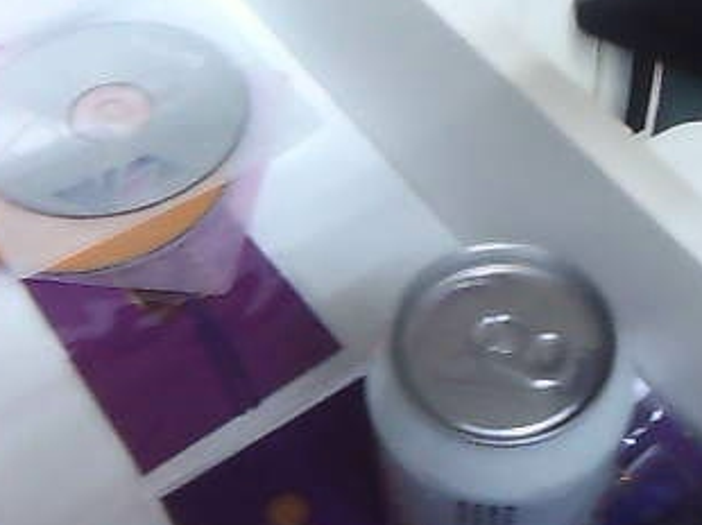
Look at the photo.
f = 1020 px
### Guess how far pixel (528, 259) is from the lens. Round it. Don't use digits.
Twenty-five centimetres.

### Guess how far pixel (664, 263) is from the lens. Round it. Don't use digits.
Twenty-nine centimetres.

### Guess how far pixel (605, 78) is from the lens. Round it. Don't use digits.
Seventy-one centimetres.

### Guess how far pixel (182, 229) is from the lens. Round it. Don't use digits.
Forty-four centimetres.

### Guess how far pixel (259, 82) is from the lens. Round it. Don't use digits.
Forty-eight centimetres.

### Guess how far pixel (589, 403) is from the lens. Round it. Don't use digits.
Twenty-three centimetres.

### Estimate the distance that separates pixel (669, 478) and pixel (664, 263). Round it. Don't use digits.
Eight centimetres.

